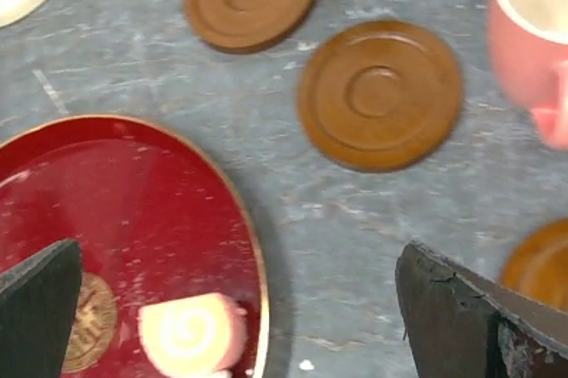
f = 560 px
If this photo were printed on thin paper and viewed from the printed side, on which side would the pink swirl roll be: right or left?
left
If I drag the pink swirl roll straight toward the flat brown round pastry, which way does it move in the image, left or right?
left
